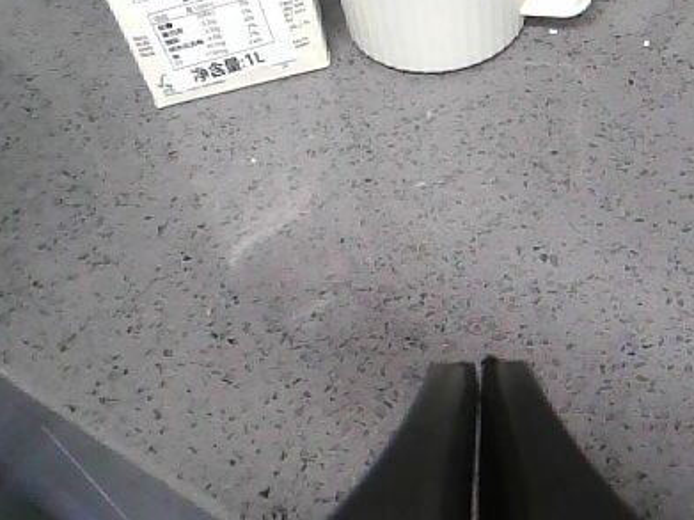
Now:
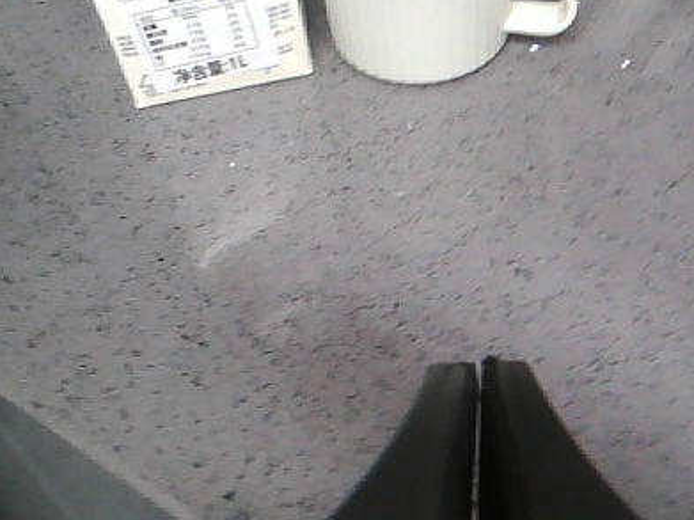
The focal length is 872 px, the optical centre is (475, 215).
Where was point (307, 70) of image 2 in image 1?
[324, 63]
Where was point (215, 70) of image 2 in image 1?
[232, 66]
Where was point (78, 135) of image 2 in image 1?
[100, 138]
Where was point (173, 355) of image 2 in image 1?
[202, 354]
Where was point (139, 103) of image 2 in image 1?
[158, 103]
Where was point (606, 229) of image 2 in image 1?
[634, 211]
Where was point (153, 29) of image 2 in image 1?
[169, 28]
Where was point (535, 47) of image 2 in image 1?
[553, 30]
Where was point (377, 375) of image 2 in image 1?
[407, 366]
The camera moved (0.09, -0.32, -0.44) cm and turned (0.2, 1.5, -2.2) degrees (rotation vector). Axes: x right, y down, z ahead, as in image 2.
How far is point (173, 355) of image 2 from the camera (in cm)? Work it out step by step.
Match in image 1: (202, 354)
Lens distortion: small
Corrected for the turn = (202, 354) rotated by (-0.2, -1.5, 2.2) degrees = (171, 347)
Shift in y = 347 - 355 = -8 px, too small to triangulate
Depth ≈ 27.4 cm
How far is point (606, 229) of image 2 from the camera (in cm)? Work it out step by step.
Match in image 1: (634, 211)
Lens distortion: small
Corrected for the turn = (634, 211) rotated by (-0.2, -1.5, 2.2) degrees = (611, 220)
Shift in y = 220 - 229 = -9 px, too small to triangulate
Depth ≈ 30.5 cm
